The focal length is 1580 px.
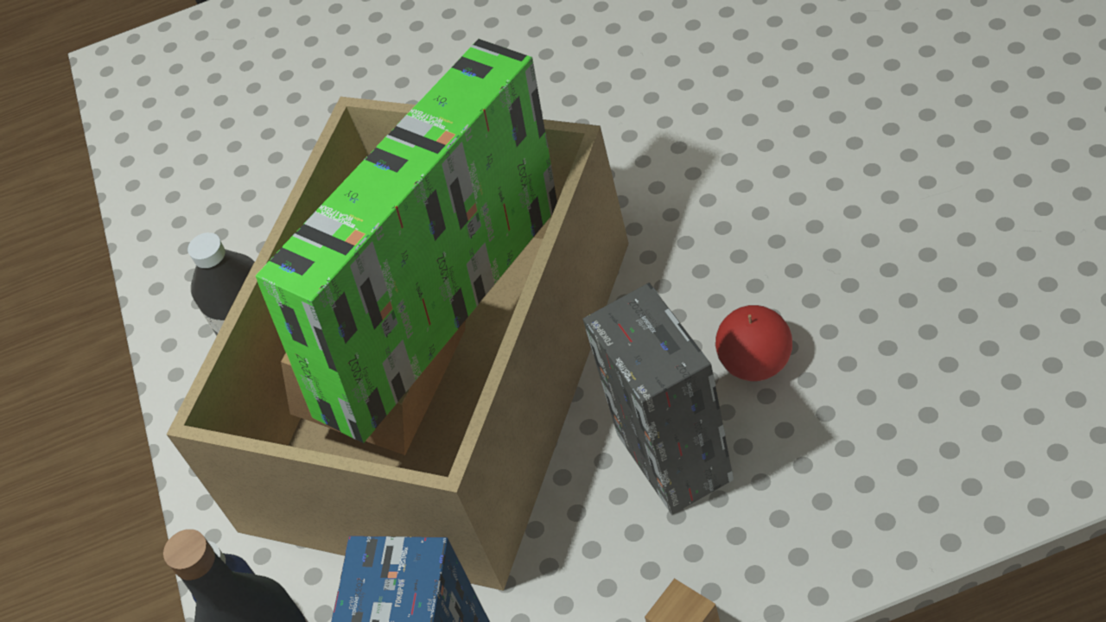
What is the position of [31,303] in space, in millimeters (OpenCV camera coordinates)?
(-889, -13, 2691)

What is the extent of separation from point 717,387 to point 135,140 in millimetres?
745

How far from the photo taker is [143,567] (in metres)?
2.335

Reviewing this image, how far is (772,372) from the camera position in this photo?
1.385m

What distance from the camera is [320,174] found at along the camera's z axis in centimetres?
145.0

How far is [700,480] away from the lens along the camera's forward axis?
1334 millimetres

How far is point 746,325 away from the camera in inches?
54.22

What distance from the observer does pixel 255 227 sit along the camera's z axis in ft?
5.391

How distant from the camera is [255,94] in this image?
1.763 meters

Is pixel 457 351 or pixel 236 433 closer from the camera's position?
pixel 236 433

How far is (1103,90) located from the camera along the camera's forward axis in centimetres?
153.8

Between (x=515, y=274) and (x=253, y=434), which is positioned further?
(x=515, y=274)

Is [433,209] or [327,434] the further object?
[327,434]

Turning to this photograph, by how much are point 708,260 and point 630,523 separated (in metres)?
0.288

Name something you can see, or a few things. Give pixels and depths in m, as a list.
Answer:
- box (660, 396): 1.217 m

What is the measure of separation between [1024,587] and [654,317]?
1.031 meters

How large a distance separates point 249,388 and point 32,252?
1.531 m

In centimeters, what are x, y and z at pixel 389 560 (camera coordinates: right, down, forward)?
(-12.0, 18.3, 115.7)
